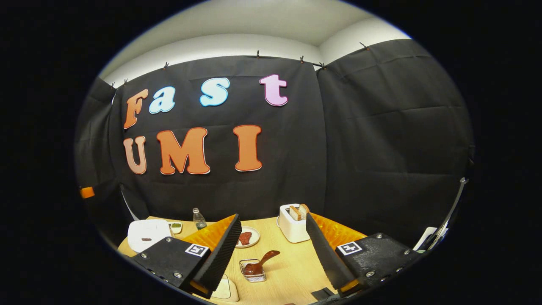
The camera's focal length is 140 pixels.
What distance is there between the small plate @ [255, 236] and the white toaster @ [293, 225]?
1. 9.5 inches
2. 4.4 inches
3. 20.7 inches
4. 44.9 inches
1
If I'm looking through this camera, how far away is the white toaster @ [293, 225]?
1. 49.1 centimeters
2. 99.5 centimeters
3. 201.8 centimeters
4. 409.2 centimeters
1
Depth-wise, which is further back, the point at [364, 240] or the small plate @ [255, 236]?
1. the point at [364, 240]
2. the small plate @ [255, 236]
2
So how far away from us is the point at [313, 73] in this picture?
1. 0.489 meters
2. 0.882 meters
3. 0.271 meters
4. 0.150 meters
2
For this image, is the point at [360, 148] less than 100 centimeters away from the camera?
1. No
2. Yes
2
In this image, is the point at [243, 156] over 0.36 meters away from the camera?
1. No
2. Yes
2
